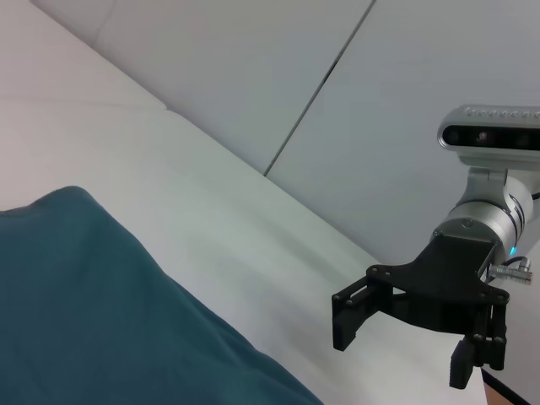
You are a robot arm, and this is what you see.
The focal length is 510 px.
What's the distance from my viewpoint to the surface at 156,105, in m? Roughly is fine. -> The depth is 0.83 meters.
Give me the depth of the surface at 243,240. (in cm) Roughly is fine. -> It's about 56 centimeters away.
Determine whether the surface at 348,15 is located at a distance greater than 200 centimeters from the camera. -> nope
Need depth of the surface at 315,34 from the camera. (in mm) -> The surface at 315,34 sits about 797 millimeters away.
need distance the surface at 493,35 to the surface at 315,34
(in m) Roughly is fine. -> approx 0.25 meters
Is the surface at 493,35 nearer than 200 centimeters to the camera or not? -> yep
